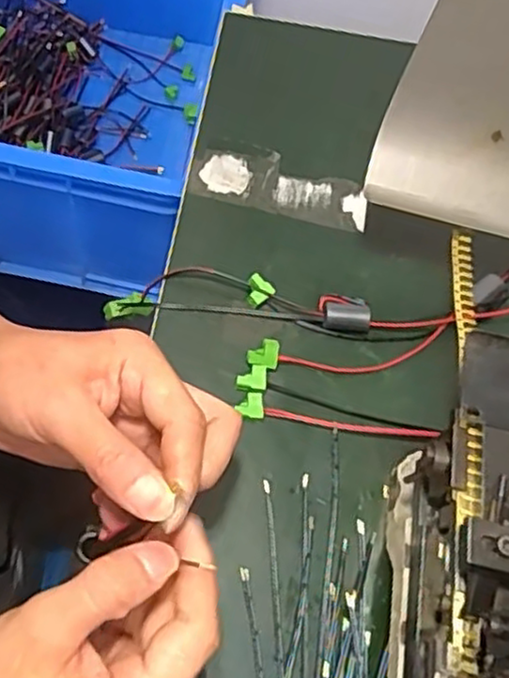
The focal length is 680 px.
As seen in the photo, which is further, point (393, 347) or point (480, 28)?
point (393, 347)

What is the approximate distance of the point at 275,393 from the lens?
0.428m

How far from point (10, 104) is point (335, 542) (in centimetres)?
60.6

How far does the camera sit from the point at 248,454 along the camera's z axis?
413 millimetres

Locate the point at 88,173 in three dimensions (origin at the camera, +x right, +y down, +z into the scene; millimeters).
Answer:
(-130, -129, 505)

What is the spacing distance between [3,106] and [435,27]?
54.5cm

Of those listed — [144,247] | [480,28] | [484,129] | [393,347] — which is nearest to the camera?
[480,28]

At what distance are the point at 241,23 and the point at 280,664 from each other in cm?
47.0

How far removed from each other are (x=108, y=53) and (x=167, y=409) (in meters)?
0.667

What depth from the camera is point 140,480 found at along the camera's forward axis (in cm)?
28.7

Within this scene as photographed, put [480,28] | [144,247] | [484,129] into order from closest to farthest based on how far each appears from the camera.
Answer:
[480,28], [484,129], [144,247]

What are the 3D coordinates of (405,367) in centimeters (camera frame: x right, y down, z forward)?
(9.2, 1.6, 45.5)

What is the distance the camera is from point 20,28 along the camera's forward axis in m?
0.776

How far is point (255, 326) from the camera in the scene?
1.467 ft

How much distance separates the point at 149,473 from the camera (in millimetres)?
289

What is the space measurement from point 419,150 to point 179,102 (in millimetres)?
486

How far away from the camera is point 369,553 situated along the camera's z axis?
1.337ft

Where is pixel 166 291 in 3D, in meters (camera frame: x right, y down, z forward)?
(-0.062, -0.033, 0.455)

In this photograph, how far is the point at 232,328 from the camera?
44.4 centimetres

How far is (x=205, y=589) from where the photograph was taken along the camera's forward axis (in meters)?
0.291

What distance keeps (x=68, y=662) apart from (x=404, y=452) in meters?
0.235
